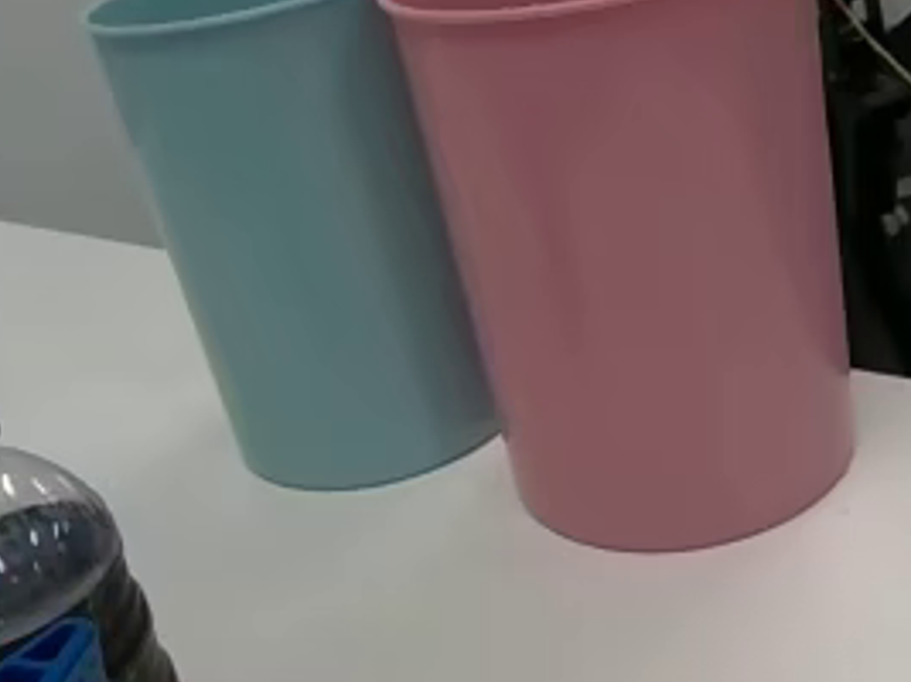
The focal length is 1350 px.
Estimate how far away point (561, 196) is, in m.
0.46
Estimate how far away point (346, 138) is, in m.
0.54
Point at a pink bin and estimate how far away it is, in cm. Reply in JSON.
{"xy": [636, 175], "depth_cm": 45.5}
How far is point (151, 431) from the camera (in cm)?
68.9
